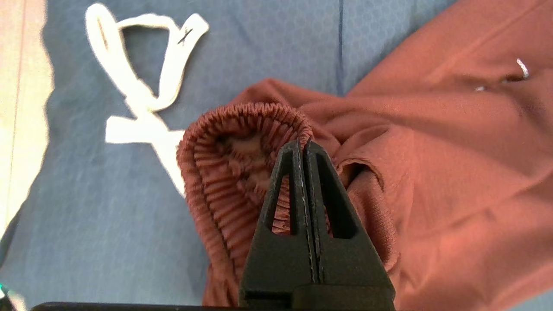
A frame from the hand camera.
<question>distance from the gathered elastic waistband near <224, 142> to the surface at <30, 124>? (in cm) Answer in JSON.</question>
<answer>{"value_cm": 12.9}</answer>
<question>please estimate depth for the surface at <290, 49>
(in cm) Answer in JSON.</question>
<answer>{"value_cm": 18.4}</answer>
<question>Let me know the depth of the surface at <30, 124>. (in cm) Answer in JSON.</question>
<answer>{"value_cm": 17.8}</answer>
<question>Where along the depth axis is the gathered elastic waistband near <224, 142>, counting from the camera? (in cm) Answer in JSON.</question>
<answer>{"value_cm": 16.1}</answer>
<question>Given 10 cm, is the surface at <514, 293> nearer the camera than that? Answer in JSON.</question>
<answer>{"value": false}</answer>
